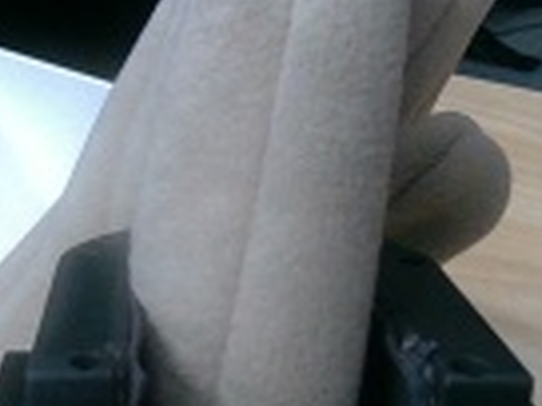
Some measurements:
Which of these is closer to the viewer: the point at (540, 117) or the point at (272, 77)? Reply in plain English.
Looks like the point at (272, 77).
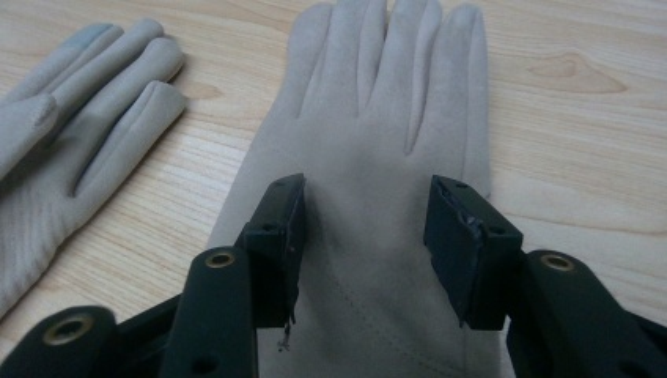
Which of these is closer to the viewer: the point at (645, 274) or the point at (434, 21)? Reply in plain English.
Looks like the point at (645, 274).
